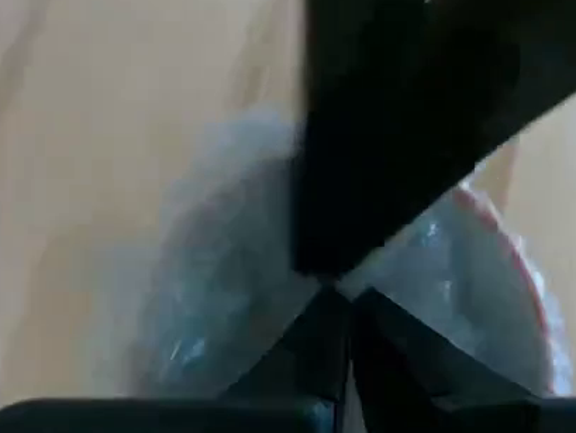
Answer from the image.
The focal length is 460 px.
The real-world distance between the surface at 190,65 and the surface at 65,303 is approximately 0.095 m.
The surface at 65,303 lies at roughly 0.159 m from the camera.
Comparing how far the surface at 48,375 and the surface at 521,233 are from the camera, the farther is the surface at 521,233.
